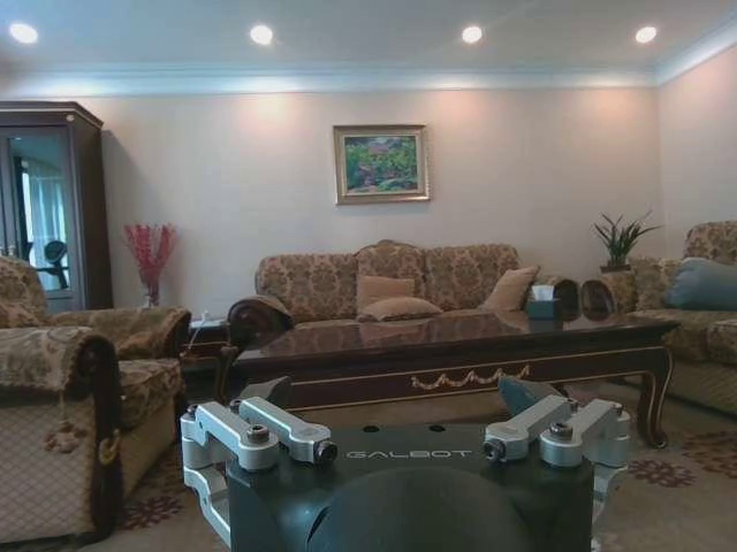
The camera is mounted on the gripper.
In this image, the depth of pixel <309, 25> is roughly 3.17 metres.
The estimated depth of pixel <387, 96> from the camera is 3.84 metres.
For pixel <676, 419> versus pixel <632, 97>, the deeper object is pixel <632, 97>.
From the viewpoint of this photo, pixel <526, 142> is 4.00 metres away.
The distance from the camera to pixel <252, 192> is 3.70 metres.
